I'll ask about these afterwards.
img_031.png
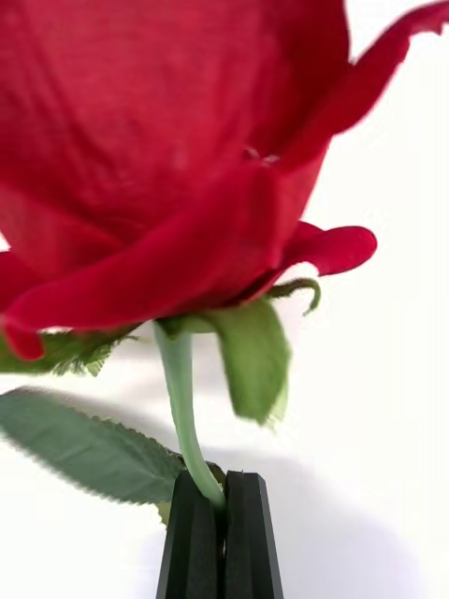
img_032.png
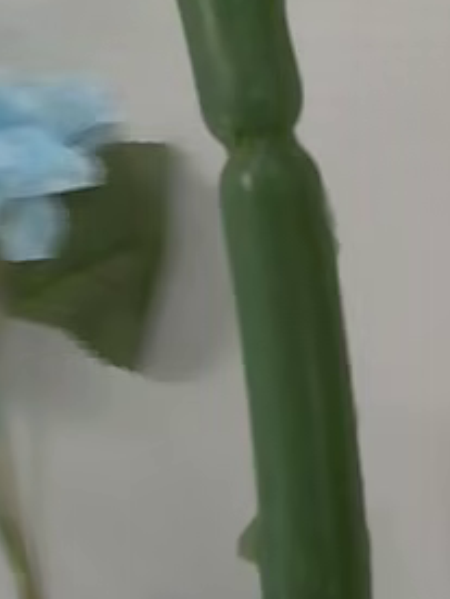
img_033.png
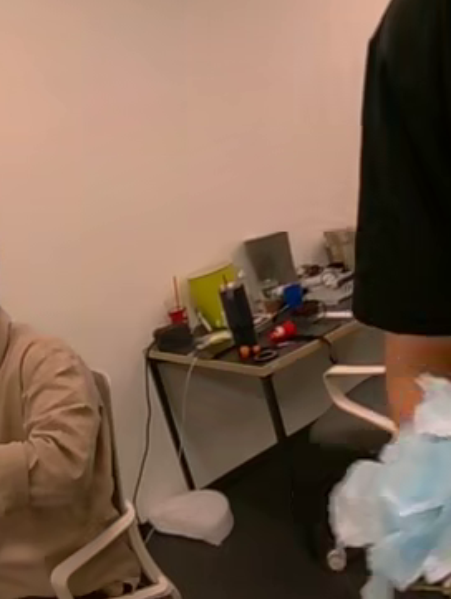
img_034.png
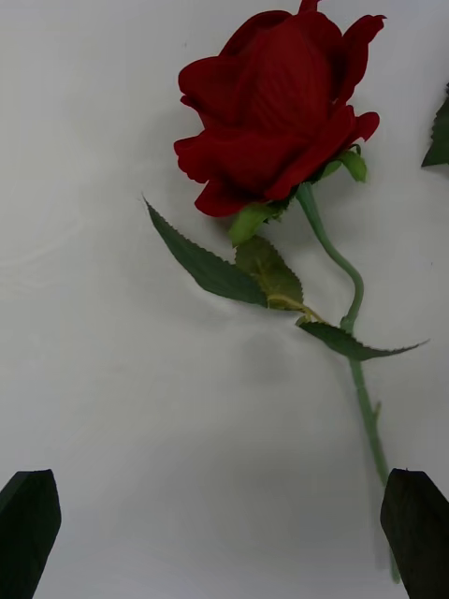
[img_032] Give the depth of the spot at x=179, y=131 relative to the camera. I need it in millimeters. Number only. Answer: 302
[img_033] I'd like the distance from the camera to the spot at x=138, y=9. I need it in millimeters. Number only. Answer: 2553
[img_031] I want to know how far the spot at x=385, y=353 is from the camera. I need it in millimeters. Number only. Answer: 146
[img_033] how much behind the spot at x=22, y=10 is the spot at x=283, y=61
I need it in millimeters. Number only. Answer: 642
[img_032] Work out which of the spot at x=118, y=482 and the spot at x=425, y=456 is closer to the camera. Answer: spot at x=425, y=456
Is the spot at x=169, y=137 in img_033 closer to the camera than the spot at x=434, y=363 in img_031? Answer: nope
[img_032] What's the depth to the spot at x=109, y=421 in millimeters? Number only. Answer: 348
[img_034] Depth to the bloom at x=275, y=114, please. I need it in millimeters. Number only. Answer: 127
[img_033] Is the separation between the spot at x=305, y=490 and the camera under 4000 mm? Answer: yep
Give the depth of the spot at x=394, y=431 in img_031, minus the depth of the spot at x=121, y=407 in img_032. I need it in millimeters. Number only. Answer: -195
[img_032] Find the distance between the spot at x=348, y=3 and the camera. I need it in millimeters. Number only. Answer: 260
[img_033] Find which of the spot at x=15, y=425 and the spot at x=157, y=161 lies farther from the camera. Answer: spot at x=157, y=161
